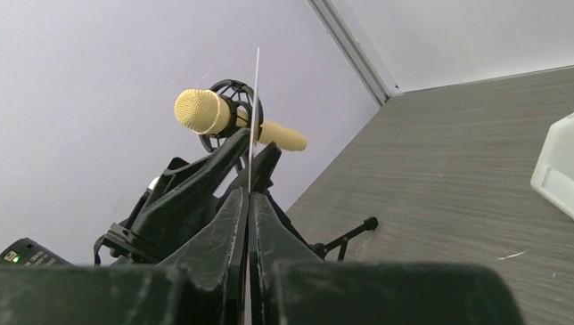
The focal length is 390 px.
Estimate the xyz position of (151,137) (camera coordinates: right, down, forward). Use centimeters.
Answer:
(-24.9, -4.6, 68.5)

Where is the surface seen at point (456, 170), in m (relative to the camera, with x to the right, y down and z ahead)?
(0.230, 0.011, 0.546)

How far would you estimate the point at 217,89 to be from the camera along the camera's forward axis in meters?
0.45

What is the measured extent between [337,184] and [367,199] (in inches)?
4.09

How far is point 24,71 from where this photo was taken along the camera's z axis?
1.918ft

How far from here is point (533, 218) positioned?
16.27 inches

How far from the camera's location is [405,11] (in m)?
0.72

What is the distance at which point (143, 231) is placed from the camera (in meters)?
0.20

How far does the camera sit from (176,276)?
0.04 m

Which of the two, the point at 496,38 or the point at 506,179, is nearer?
the point at 506,179

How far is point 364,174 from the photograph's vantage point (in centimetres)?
68.9

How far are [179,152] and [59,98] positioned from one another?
223 mm

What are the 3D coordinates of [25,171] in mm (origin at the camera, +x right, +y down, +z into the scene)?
(-427, 15, 591)

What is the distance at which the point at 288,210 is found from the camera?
757 mm

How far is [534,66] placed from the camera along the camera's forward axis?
2.081 feet

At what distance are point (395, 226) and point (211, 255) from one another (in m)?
0.48

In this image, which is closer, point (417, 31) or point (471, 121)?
point (471, 121)

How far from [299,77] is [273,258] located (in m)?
0.77

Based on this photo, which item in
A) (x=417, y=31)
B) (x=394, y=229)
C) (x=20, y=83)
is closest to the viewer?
(x=394, y=229)

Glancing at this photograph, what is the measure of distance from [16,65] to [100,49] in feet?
0.43

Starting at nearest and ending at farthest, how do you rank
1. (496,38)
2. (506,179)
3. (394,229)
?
(506,179)
(394,229)
(496,38)

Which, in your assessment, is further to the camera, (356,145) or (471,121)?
(356,145)

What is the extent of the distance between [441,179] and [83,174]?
0.57m
